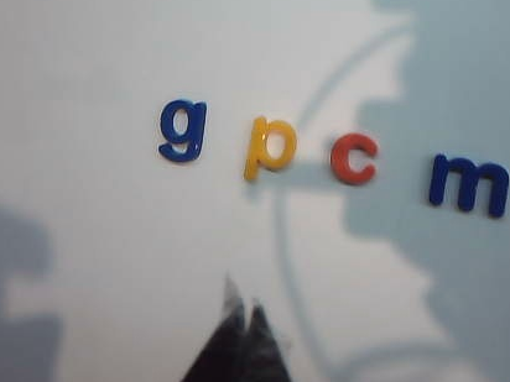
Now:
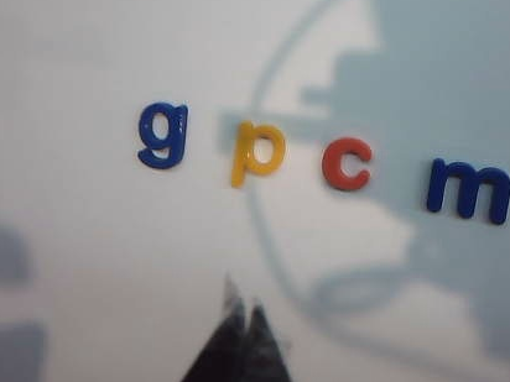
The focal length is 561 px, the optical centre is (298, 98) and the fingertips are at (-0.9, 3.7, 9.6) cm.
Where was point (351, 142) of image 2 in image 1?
[359, 138]
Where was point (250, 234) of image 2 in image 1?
[260, 226]
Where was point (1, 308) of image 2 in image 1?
[21, 297]
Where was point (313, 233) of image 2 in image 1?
[320, 224]
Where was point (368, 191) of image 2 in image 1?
[373, 184]
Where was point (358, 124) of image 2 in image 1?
[367, 124]
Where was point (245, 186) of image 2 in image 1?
[258, 179]
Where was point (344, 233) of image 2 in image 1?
[350, 224]
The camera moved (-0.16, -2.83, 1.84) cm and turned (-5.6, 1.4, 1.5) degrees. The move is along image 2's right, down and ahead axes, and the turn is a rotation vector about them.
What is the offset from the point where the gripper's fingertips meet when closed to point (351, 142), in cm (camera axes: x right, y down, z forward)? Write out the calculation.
Same point in image 1: (359, 138)
Lens distortion: small
Corrected for the turn = (359, 138) rotated by (5.6, -1.4, -1.5) degrees = (345, 82)
Shift in y = 82 - 142 = -60 px
Pixels from centre = 82 - 98 = -16 px
Depth = (focal length * move down - pixels from centre * move ahead) / shift = (561 * (-2.83) - (-16) * 1.84) / (-60) = (-1587.63 - (-29.44)) / (-60) = -1558.19 / (-60) = 26.0 cm
Right of the camera = (x - centre x) * depth / focal length = (351 - 298) * 26.0 / 561 = 2.5 cm
Down from the camera = (y - centre y) * depth / focal length = (142 - 98) * 26.0 / 561 = 2.0 cm
From the fingertips = (right, down, depth) - fingertips = (2.5, 2.0, 26.0) - (-0.9, 3.7, 9.6) = (3.4, -1.7, 16.4) cm
Between the fingers? no
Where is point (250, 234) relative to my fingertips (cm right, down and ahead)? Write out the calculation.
Same point in image 1: (260, 226)
Lens distortion: small
Corrected for the turn = (260, 226) rotated by (5.6, -1.4, -1.5) degrees = (250, 171)
Shift in y = 171 - 234 = -63 px
Pixels from centre = 171 - 98 = 73 px
Depth = (focal length * move down - pixels from centre * move ahead) / shift = (561 * (-2.83) - 73 * 1.84) / (-63) = (-1587.63 - 134.32) / (-63) = -1721.95 / (-63) = 27.3 cm
Right of the camera = (x - centre x) * depth / focal length = (250 - 298) * 27.3 / 561 = -2.3 cm
Down from the camera = (y - centre y) * depth / focal length = (234 - 98) * 27.3 / 561 = 6.6 cm
From the fingertips = (right, down, depth) - fingertips = (-2.3, 6.6, 27.3) - (-0.9, 3.7, 9.6) = (-1.4, 2.9, 17.7) cm
Between the fingers? no
